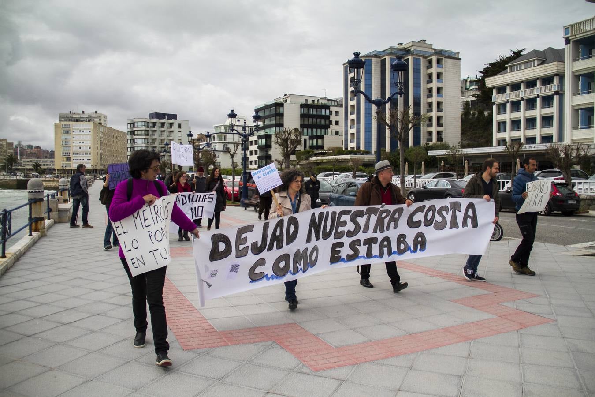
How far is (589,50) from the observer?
1638 inches

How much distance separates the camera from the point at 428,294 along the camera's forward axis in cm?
630

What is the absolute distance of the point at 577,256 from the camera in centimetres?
942

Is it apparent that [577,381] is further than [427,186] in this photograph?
No

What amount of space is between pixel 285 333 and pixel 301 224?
55.1 inches

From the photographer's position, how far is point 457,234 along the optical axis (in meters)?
6.80

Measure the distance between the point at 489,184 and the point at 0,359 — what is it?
22.2 ft

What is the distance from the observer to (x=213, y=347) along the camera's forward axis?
433cm

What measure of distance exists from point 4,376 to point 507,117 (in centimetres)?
6560

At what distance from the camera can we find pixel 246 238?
5.18 metres

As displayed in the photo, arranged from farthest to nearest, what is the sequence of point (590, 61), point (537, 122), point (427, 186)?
point (537, 122) → point (590, 61) → point (427, 186)

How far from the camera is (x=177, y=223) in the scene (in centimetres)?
443

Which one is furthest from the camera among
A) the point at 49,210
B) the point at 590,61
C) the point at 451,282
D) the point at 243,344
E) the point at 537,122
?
the point at 537,122

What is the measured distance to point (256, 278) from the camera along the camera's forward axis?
5.22 metres

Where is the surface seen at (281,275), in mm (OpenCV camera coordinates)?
(-193, 930, 5367)

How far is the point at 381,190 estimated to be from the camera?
649cm

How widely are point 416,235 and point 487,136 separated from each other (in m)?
76.2

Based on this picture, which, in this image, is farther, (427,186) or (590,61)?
(590,61)

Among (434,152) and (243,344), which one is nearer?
(243,344)

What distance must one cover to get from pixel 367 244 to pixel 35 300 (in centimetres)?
449

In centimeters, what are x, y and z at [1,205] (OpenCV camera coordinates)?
(-2754, 63, 4150)

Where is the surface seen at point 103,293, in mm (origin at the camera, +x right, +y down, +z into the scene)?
(-2739, 1334, 6301)

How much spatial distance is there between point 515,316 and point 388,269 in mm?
1737
